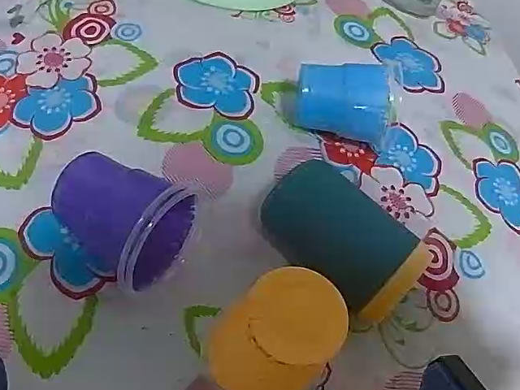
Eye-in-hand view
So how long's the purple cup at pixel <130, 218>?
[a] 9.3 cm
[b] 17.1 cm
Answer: [a]
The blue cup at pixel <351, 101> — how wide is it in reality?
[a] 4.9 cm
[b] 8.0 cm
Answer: [b]
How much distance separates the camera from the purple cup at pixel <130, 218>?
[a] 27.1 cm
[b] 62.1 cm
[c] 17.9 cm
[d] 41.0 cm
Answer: [a]
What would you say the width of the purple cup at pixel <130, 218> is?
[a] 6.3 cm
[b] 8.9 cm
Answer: [a]
